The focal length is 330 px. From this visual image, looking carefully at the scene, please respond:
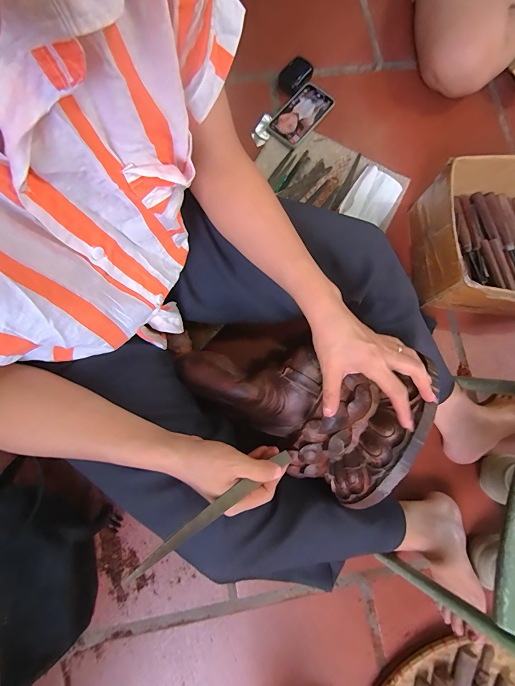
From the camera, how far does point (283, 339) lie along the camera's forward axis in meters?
0.614

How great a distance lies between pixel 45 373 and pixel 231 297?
23.9cm

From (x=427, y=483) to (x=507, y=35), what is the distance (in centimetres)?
84.5

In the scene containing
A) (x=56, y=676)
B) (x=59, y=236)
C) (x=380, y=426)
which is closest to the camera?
(x=59, y=236)

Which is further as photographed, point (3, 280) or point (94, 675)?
point (94, 675)

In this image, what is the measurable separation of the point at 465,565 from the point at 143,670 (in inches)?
20.96

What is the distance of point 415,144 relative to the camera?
0.716 metres

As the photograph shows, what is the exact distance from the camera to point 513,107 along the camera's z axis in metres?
0.755

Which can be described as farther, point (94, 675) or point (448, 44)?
point (448, 44)

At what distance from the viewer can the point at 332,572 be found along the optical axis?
550 mm

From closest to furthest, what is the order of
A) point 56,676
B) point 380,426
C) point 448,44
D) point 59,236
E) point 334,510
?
point 59,236 → point 380,426 → point 334,510 → point 56,676 → point 448,44

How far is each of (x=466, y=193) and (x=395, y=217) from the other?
0.126m

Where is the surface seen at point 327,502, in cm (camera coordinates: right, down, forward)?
(9.6, 22.0, 45.0)

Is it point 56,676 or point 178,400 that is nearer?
point 178,400

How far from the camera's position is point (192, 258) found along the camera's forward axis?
1.414ft

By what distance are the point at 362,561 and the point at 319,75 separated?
0.969 metres

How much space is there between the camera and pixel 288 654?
523 millimetres

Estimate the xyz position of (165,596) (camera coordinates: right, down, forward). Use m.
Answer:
(-0.150, 0.418, 0.537)

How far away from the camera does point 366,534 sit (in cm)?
46.1

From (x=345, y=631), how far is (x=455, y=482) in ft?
1.036

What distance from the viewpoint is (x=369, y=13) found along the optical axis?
76.7 centimetres

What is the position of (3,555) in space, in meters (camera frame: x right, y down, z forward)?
(-0.379, 0.318, 0.491)

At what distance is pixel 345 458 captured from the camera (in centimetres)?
42.6
